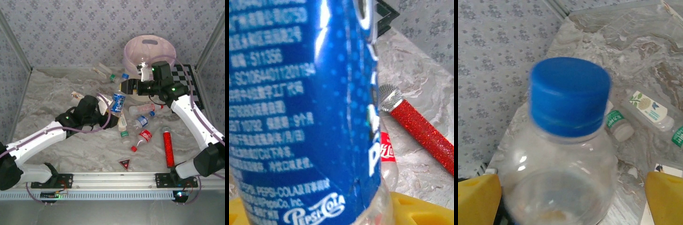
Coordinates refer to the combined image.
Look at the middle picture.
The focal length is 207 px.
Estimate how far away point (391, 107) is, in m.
0.372
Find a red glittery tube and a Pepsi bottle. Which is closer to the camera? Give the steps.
Red glittery tube: at (430, 135), depth ≈ 36.2 cm
Pepsi bottle: at (283, 105), depth ≈ 4.9 cm
Depths: 4.9 < 36.2
Closer to the camera: Pepsi bottle
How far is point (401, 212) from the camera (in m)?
0.069
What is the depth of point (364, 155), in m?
0.061
